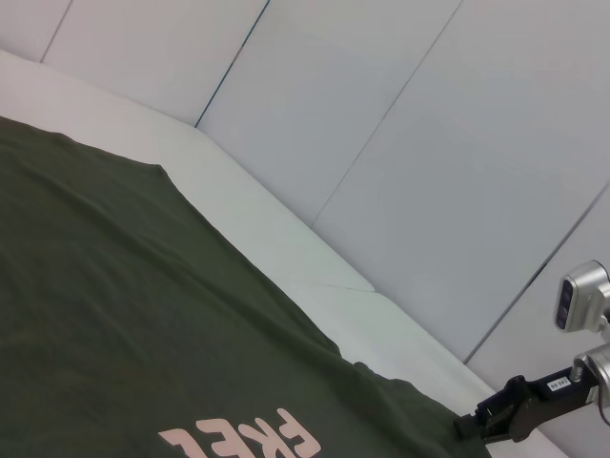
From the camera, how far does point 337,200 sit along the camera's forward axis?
1.088m

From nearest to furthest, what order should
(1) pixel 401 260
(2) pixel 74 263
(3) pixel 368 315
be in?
(2) pixel 74 263, (3) pixel 368 315, (1) pixel 401 260

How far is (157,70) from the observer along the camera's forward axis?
1121mm

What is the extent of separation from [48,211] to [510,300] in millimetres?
672

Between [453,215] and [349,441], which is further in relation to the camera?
[453,215]

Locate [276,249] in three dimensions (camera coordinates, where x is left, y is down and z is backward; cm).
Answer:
(3.2, 2.5, -86.1)

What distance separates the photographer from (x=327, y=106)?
3.665ft

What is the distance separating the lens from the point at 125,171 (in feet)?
2.469

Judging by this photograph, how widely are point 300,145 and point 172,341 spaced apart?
0.735 metres

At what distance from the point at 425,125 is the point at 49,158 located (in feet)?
2.023

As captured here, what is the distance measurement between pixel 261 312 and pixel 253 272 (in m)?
0.098

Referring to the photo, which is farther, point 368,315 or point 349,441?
point 368,315

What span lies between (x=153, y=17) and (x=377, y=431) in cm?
83.7

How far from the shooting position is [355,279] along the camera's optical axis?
0.979 m

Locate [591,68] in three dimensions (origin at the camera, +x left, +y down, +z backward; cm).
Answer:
(-42.9, -24.1, -85.9)

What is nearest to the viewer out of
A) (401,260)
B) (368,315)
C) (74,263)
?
(74,263)

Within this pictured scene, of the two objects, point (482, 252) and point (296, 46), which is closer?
point (482, 252)

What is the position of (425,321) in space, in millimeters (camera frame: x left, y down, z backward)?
(-211, 147, -966)

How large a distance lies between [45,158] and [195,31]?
1.918 feet

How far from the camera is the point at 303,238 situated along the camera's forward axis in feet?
3.346

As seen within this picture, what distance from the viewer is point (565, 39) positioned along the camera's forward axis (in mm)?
883

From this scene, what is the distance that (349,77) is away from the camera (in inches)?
43.02

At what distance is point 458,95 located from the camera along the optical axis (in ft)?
3.185
